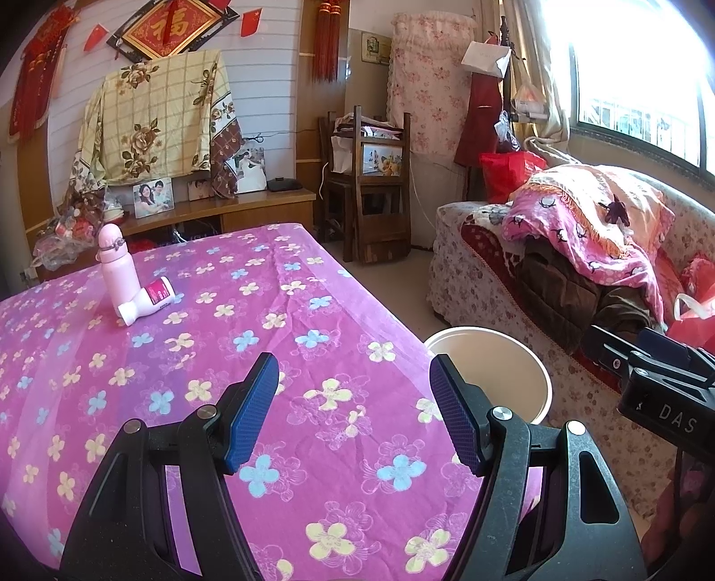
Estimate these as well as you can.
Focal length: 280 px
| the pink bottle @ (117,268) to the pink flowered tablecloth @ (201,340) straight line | 21.1 centimetres |
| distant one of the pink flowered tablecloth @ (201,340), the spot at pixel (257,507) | The pink flowered tablecloth @ (201,340) |
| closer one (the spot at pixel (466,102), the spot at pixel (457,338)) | The spot at pixel (457,338) |
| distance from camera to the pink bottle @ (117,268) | 33.8 centimetres |
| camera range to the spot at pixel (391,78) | 141.1 centimetres |
